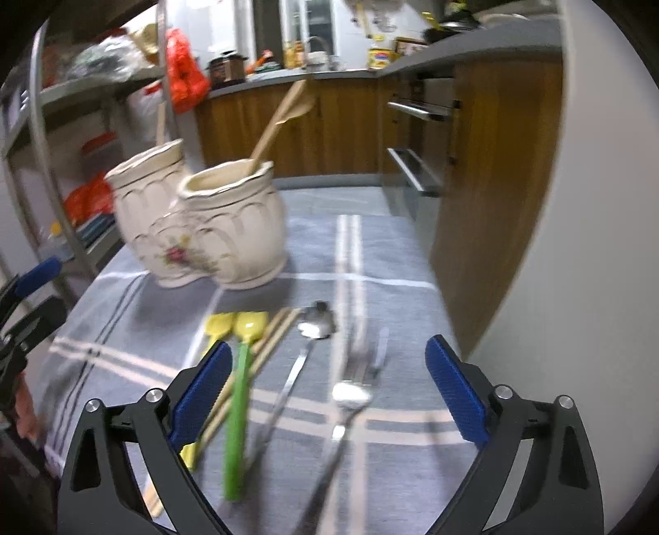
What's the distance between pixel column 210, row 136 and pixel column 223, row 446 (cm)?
~177.6 cm

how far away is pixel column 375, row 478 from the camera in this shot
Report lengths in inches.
Maybe 4.0 in.

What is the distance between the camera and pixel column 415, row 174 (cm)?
Close to 74.7 cm.

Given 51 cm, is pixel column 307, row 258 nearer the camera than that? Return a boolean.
True

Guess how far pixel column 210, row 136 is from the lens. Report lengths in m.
1.381 m or so.

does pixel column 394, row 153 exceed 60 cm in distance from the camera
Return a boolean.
True

